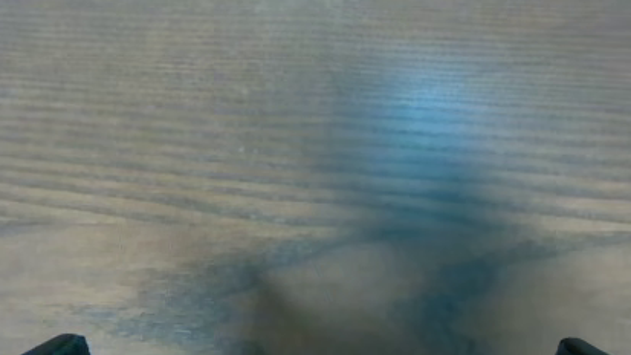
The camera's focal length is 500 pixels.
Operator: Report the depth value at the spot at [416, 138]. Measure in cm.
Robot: 21.7 cm
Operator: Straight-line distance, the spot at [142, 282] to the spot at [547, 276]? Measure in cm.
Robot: 15.6 cm
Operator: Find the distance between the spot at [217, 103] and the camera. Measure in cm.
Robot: 22.8 cm
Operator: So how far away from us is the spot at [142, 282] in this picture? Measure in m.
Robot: 0.192 m
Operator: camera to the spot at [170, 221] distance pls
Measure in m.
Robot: 0.203 m
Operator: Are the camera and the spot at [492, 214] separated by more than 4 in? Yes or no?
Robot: yes
